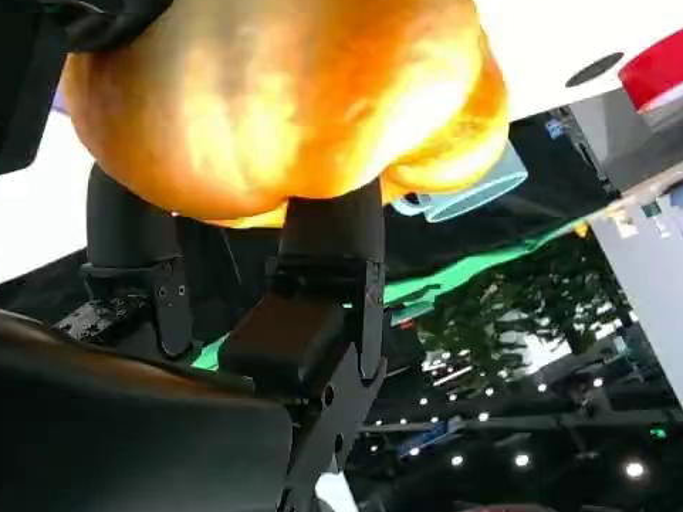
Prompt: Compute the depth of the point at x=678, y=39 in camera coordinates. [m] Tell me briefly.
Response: 0.573 metres or so.

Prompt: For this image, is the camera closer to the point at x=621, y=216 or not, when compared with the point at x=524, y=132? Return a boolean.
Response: False

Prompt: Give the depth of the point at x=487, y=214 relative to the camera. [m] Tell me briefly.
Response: The camera is 0.970 metres from the point at x=487, y=214.

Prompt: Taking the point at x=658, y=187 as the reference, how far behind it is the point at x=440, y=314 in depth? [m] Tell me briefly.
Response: 2.195 metres more distance.

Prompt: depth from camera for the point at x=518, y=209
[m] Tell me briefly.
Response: 0.992 metres from the camera.

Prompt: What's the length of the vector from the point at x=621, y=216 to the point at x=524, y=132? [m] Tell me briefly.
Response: Roughly 1.368 metres in a straight line.

